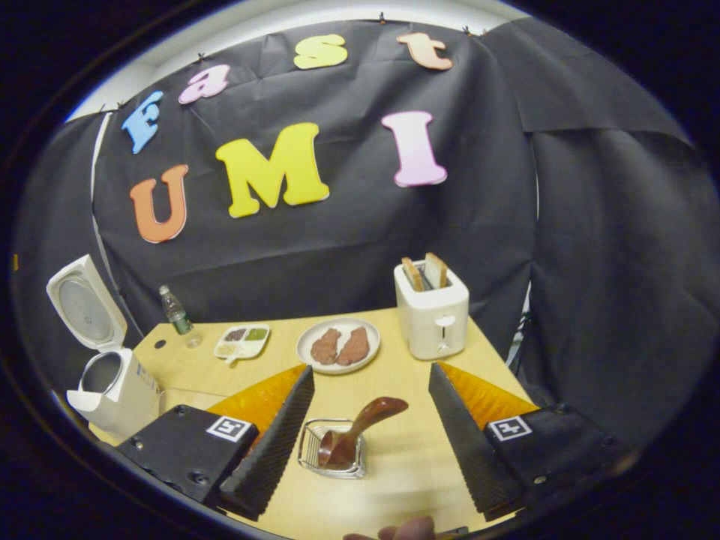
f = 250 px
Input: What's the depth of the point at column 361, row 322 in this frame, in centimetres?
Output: 62.6cm
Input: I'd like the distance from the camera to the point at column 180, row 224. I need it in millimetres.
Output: 708mm
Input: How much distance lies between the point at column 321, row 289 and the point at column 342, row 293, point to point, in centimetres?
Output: 7.5cm
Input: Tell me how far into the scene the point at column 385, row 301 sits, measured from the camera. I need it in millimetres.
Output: 848mm
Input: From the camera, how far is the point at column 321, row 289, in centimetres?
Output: 82.3cm
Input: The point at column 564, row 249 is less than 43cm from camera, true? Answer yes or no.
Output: no
